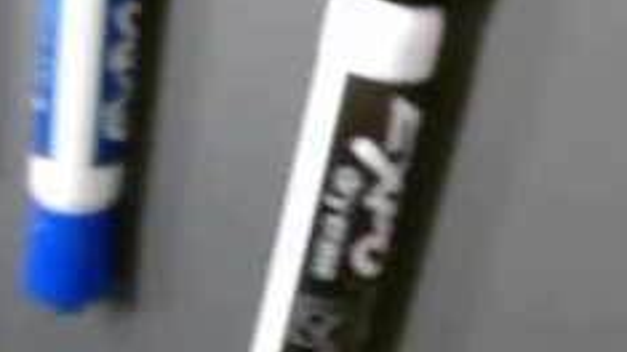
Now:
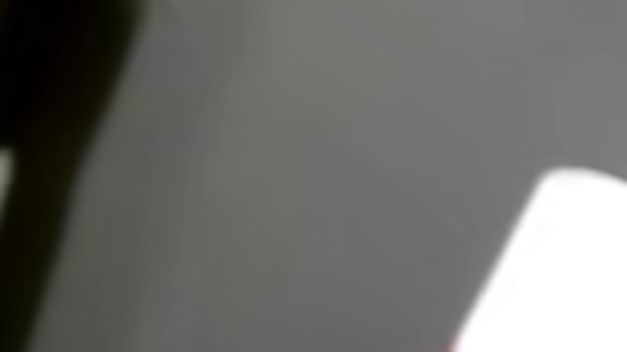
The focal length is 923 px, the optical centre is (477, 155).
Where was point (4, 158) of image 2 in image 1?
[439, 14]
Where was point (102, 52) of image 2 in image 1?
out of view
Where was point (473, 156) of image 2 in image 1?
out of view
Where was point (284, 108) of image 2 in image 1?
out of view
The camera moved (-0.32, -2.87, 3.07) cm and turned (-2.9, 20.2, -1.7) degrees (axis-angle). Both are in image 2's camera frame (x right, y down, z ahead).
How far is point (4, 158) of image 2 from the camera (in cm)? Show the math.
Same point in image 1: (439, 14)
Lens distortion: small
Corrected for the turn = (439, 14) rotated by (2.9, -20.2, 1.7) degrees = (97, -55)
Disparity in y = -55 − 158 = -213 px
Pixels from centre = -55 − 155 = -210 px
Depth = (focal length × move down − pixels from centre × move ahead) ÷ disparity = (923 × (-2.87) − (-210) × 3.07) ÷ (-213) = (-2649.01 − (-644.7)) ÷ (-213) = -2004.31 ÷ (-213) = 9.4 cm
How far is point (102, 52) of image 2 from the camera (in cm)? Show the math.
Same point in image 1: out of view, so can't triangulate
Depth ≈ 9.4 cm
